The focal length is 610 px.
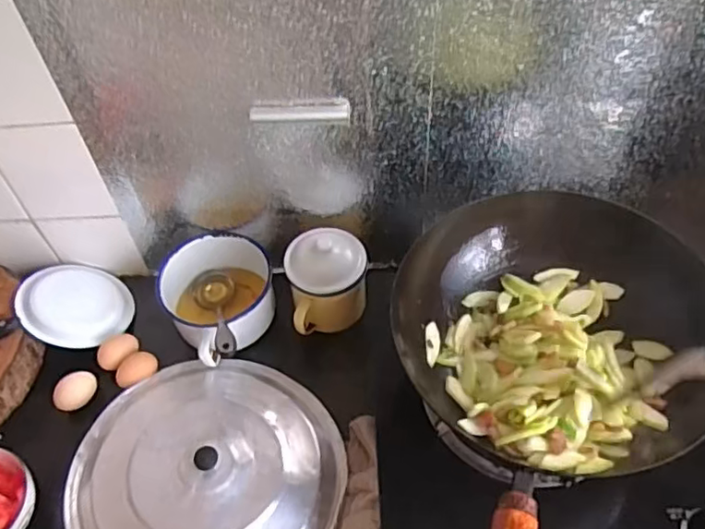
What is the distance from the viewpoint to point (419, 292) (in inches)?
22.96

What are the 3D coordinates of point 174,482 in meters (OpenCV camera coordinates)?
(-0.193, 0.236, 0.643)

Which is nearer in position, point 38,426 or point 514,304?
point 514,304

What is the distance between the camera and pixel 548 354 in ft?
1.86

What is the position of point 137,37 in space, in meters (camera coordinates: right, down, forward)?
(-0.210, -0.221, 0.587)

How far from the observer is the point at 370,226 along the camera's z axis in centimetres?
81.8

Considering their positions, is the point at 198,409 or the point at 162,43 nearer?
the point at 162,43

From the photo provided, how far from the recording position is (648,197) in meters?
0.78

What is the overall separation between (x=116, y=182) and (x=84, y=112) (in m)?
0.11

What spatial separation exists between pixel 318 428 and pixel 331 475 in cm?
6.2

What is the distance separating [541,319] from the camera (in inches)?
23.60

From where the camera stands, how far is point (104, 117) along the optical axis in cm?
66.8

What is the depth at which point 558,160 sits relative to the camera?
727 mm

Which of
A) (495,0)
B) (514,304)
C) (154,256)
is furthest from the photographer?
(154,256)

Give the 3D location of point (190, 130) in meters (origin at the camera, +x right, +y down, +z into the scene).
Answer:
(-0.186, -0.153, 0.690)

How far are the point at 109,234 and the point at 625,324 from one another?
688mm

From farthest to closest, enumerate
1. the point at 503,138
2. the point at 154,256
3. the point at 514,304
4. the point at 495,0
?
the point at 154,256
the point at 503,138
the point at 514,304
the point at 495,0

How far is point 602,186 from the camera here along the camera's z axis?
76.7cm

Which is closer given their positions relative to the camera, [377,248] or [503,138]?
[503,138]

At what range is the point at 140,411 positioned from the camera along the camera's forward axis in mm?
713

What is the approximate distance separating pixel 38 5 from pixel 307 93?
26.8 centimetres

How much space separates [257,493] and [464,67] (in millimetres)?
499

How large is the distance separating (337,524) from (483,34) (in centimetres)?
52.7
